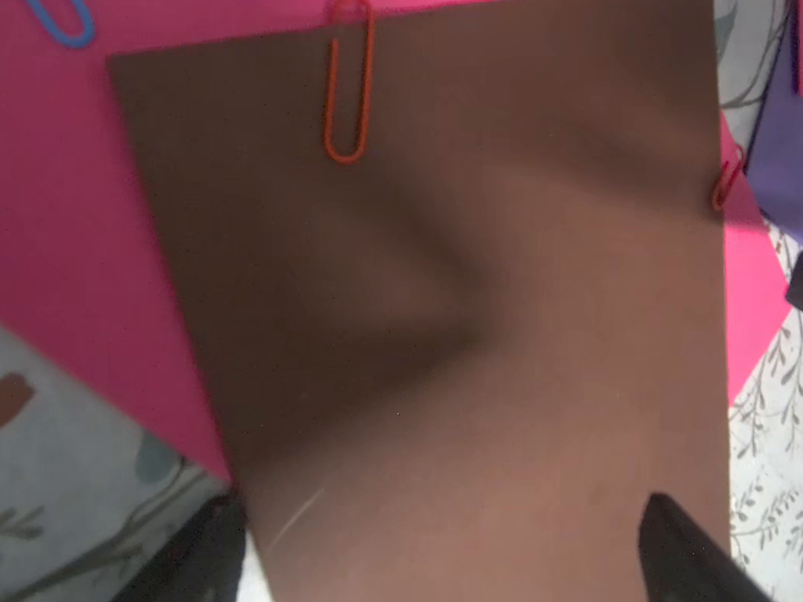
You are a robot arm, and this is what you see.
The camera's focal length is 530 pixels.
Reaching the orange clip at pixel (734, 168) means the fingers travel 94 millimetres to the right, 28 millimetres up and 92 millimetres forward.
